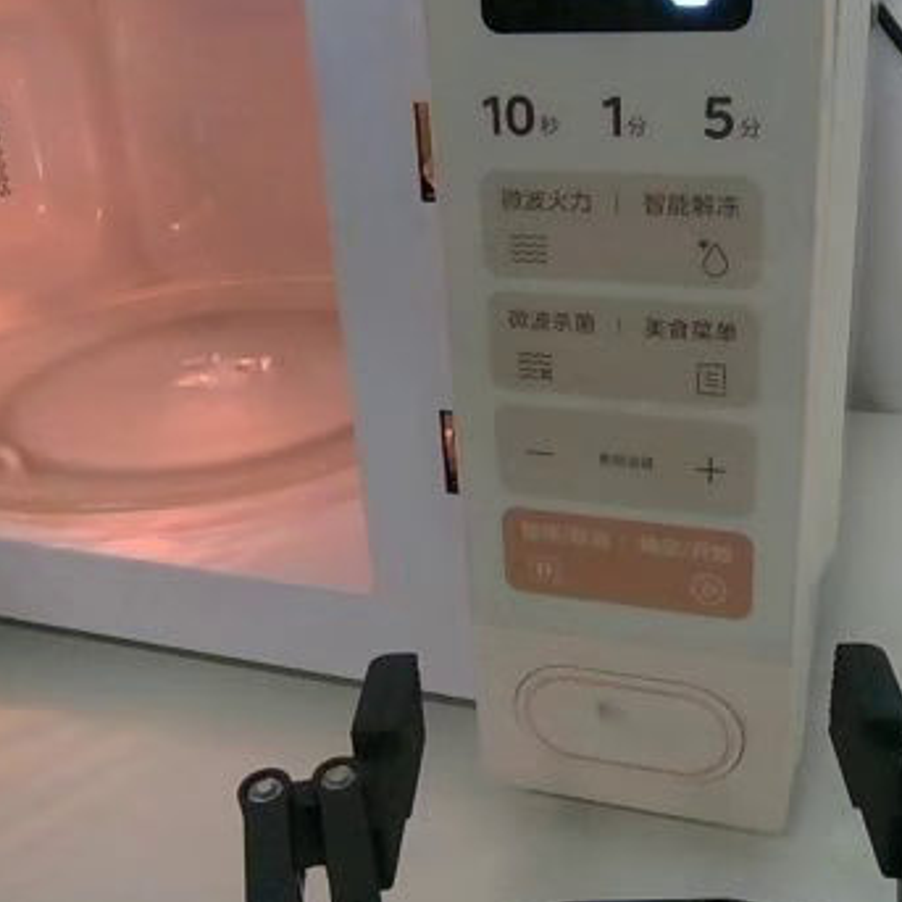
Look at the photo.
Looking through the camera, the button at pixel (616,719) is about 25.5 cm away.
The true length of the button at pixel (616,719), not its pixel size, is 5.7 cm.
